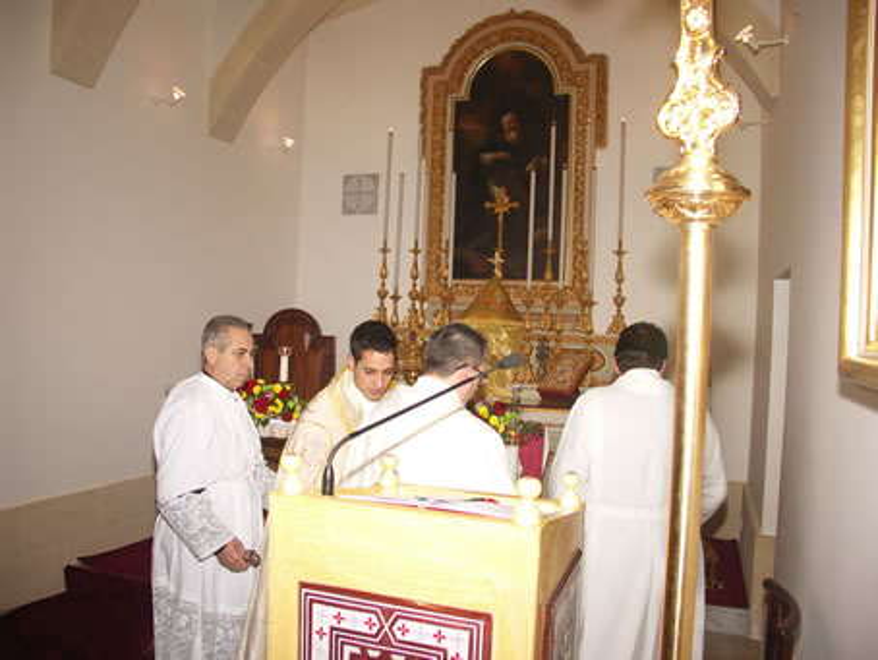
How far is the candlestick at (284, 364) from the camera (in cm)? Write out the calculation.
Opposite edges: (284, 346), (284, 383)
Real size ≈ 25.4 cm
Apparent size = 383 − 346 = 37 px
Focal length ≈ 680 px
Depth = focal length × real size / apparent size = 680 × 25.4 / 37 = 466.8 cm
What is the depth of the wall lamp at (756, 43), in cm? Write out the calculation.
Opposite edges: (739, 30), (786, 45)
Real size ≈ 28.4 cm
Apparent size = √((786 − 739)² + (45 − 30)²) = 49 px
Depth = focal length × real size / apparent size = 680 × 28.4 / 49 = 394.1 cm
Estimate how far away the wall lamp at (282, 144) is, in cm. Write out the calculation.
Opposite edges: (272, 151), (293, 137)
Real size ≈ 26.9 cm
Apparent size = √((293 − 272)² + (151 − 137)²) = 25 px
Depth = focal length × real size / apparent size = 680 × 26.9 / 25 = 731.7 cm
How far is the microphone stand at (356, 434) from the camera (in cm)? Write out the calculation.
Opposite edges: (321, 494), (480, 371)
Real size ≈ 40.8 cm
Apparent size = √((480 − 321)² + (494 − 371)²) = 201 px
Depth = focal length × real size / apparent size = 680 × 40.8 / 201 = 138.0 cm
